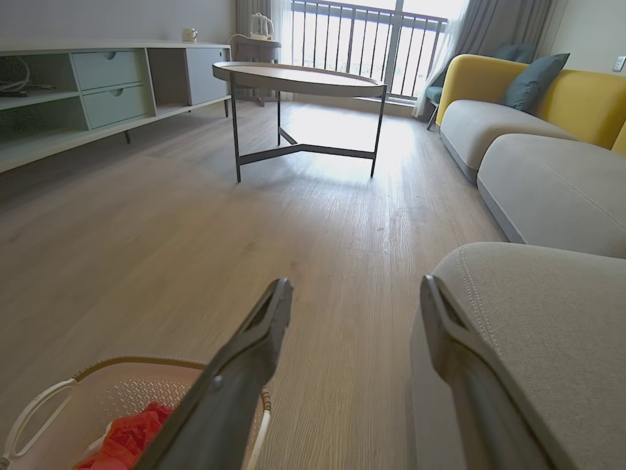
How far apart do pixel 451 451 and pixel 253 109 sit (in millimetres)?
3147

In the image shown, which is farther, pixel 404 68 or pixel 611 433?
pixel 404 68

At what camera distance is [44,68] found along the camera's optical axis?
1.34 m

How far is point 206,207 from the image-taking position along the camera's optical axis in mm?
1317

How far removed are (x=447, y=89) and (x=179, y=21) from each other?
2.12m

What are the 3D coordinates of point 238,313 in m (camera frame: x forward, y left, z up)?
(0.827, 0.182, -0.193)

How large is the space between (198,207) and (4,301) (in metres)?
0.62

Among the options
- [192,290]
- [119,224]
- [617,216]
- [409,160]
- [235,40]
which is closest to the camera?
[617,216]

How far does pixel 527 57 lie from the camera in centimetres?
270.3

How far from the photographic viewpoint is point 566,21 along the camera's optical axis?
2470mm

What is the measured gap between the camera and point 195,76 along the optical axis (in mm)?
2107

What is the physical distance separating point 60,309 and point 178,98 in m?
1.65

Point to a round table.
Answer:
(298, 76)

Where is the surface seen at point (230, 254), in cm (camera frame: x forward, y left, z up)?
(104.7, 25.4, -6.3)

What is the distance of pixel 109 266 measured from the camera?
3.202 feet

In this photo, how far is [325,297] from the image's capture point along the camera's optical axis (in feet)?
2.90

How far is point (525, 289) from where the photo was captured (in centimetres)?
38.0

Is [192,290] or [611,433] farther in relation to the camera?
[192,290]
